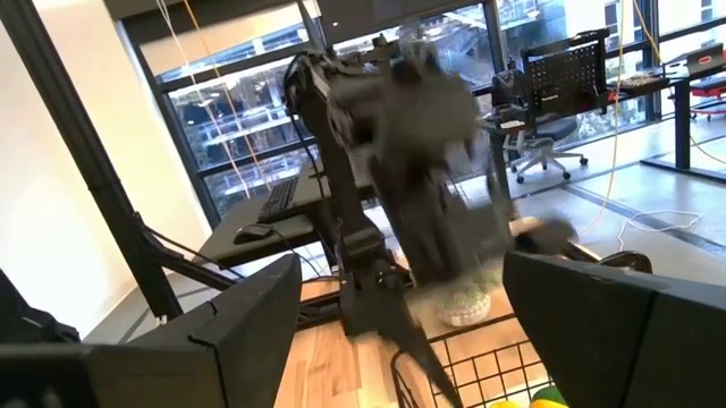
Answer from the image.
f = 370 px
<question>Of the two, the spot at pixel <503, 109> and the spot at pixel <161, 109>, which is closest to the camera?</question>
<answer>spot at pixel <503, 109></answer>
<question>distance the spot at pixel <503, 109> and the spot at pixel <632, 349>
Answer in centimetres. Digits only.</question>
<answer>288</answer>
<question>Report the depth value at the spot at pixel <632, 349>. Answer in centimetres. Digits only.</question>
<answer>6</answer>
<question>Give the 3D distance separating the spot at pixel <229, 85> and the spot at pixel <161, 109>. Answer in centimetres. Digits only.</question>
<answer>65</answer>
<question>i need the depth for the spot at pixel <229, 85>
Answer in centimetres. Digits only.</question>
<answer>339</answer>
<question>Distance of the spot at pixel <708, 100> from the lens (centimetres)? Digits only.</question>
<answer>356</answer>
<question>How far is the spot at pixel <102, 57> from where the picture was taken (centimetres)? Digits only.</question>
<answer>298</answer>
